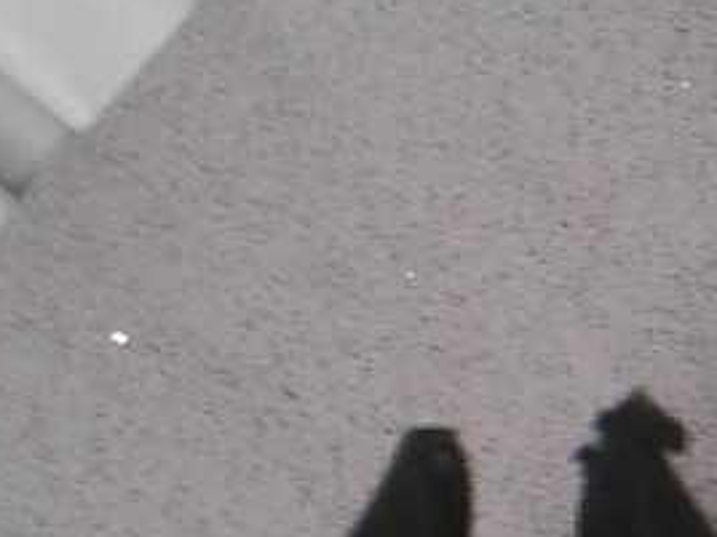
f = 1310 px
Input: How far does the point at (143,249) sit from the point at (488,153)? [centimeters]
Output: Roughly 15.8cm
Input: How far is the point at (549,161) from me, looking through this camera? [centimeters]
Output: Roughly 52.8cm
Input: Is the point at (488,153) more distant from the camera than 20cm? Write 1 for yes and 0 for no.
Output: 1
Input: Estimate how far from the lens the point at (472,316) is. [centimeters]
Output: Roughly 51.0cm
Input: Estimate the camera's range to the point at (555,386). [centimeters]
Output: Roughly 48.3cm
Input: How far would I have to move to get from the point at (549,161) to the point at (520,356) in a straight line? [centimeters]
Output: Roughly 8.5cm
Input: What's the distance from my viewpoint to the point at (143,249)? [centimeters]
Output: Roughly 59.0cm
